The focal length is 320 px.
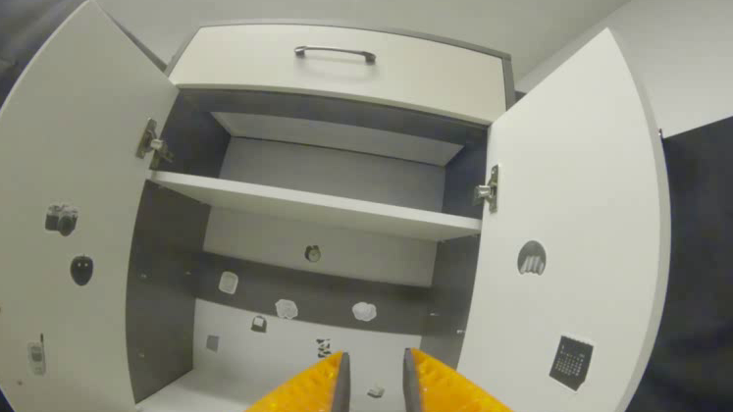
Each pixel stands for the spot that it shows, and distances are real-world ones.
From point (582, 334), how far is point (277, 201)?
0.39 meters

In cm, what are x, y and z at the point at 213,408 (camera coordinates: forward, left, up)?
(42.8, 29.3, -42.6)

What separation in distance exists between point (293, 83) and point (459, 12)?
1.77m

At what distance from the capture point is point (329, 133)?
57.8 cm

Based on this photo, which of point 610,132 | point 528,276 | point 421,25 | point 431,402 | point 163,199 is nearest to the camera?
point 431,402

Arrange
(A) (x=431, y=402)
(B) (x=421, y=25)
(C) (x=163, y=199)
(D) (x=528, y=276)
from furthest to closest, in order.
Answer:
(B) (x=421, y=25)
(C) (x=163, y=199)
(D) (x=528, y=276)
(A) (x=431, y=402)

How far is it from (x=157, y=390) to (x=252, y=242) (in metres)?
0.41

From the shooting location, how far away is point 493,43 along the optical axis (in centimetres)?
177.7

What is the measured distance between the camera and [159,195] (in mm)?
430

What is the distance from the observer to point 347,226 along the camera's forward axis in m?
0.60

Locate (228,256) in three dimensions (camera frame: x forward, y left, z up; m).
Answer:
(0.620, 0.295, -0.119)

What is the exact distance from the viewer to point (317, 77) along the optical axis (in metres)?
0.41

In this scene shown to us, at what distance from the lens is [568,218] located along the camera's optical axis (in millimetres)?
221

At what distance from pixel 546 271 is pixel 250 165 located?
613 millimetres

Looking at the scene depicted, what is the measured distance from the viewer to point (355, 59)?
41.6 cm

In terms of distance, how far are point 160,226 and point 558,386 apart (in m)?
0.57

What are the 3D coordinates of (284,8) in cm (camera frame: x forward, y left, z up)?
(152.2, 50.3, 136.2)

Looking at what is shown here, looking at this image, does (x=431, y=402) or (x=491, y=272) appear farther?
(x=491, y=272)

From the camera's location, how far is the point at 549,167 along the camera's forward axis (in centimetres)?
25.8

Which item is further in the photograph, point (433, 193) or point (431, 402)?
point (433, 193)

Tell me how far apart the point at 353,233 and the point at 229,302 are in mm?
317

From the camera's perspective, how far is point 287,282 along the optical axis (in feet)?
2.02

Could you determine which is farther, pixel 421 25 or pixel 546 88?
pixel 421 25
